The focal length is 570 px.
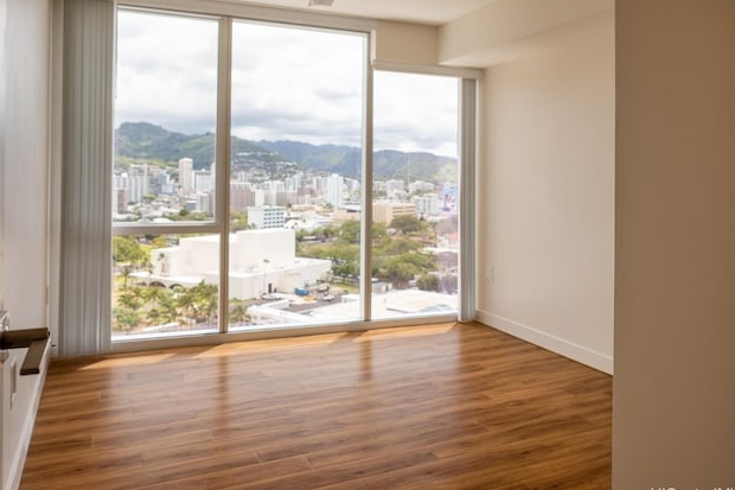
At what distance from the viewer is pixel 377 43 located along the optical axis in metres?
4.94

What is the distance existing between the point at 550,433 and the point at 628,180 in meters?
1.92

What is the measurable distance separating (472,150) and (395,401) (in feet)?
9.54

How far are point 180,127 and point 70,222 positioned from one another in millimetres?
1093

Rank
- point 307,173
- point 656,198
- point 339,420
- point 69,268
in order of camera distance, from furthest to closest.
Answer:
point 307,173
point 69,268
point 339,420
point 656,198

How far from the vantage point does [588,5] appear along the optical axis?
3.60 meters

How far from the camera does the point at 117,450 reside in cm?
267

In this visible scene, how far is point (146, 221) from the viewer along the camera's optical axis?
4454mm

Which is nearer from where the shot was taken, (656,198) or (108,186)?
(656,198)

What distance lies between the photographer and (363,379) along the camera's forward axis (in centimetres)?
375

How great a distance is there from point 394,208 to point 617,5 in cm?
399

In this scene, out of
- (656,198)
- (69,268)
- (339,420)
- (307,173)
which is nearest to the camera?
(656,198)

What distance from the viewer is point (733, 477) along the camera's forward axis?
1102mm

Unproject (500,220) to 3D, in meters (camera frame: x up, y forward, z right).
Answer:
(0.23, 5.21, 1.21)

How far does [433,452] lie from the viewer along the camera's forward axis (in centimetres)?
266

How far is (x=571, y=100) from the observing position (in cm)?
429

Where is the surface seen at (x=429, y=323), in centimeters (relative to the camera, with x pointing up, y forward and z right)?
(-74, 542, 59)

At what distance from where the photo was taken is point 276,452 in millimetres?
2655

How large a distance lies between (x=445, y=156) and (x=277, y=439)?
11.3 ft

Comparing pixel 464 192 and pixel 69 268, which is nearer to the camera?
pixel 69 268

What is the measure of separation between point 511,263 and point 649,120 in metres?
3.88

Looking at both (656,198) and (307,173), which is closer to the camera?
(656,198)

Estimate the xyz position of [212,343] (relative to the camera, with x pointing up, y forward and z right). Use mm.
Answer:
(-793, 4617, -1247)
